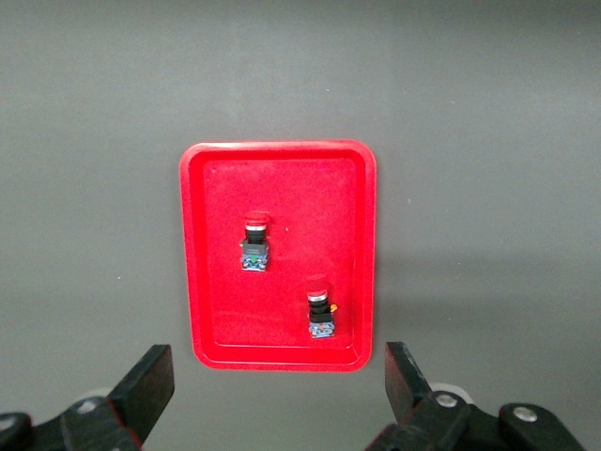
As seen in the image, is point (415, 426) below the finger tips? yes
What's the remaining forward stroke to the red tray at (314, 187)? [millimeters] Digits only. 357
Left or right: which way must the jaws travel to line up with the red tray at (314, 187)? right
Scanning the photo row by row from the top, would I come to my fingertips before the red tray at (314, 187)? no
